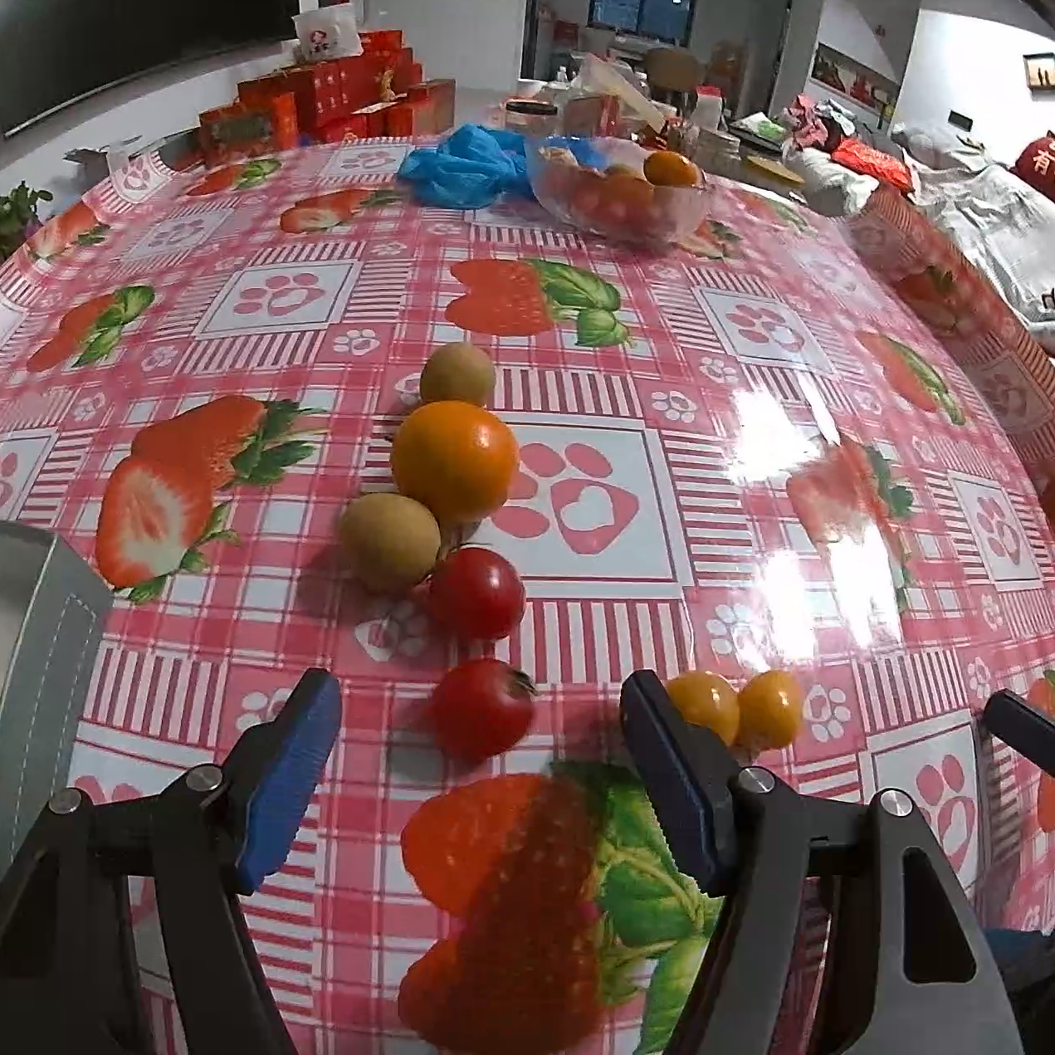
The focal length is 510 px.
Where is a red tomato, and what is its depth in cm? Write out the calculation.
Pixel: (480, 708)
Edge pixels: (463, 662), (501, 752)
Size in the image = √((501 − 463)² + (752 − 662)²) = 98 px
True size ≈ 2.2 cm
Depth = focal length × true size ÷ size in the image = 510 × 2.2 ÷ 98 = 11.4 cm
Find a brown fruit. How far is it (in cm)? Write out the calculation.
Pixel: (461, 371)
Edge pixels: (422, 371), (495, 376)
Size in the image = √((495 − 422)² + (376 − 371)²) = 73 px
True size ≈ 2.4 cm
Depth = focal length × true size ÷ size in the image = 510 × 2.4 ÷ 73 = 16.8 cm
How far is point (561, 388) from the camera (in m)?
0.188
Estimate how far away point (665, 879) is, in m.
0.100
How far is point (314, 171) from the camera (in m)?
0.343
